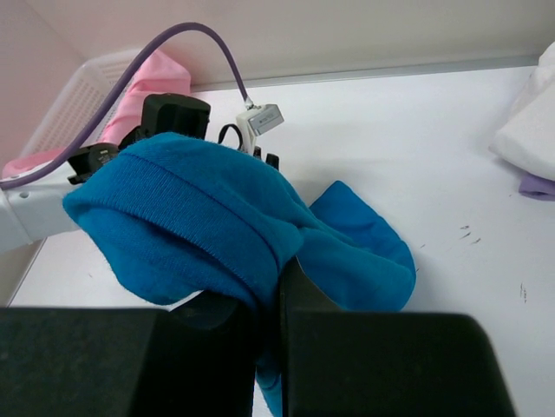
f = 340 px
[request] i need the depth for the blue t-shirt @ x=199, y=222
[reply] Estimated at 8.8 centimeters.
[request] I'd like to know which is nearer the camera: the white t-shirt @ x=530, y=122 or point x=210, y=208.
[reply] Point x=210, y=208 is closer to the camera.
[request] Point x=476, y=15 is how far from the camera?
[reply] Close to 52.3 centimeters.
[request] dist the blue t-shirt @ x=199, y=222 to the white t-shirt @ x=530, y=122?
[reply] Roughly 47.0 centimeters in a straight line.
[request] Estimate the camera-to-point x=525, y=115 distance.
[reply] Looks like 41.7 centimeters.
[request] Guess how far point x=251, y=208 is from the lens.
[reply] That's 10.1 centimeters.
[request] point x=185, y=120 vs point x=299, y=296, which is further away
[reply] The farther one is point x=185, y=120.
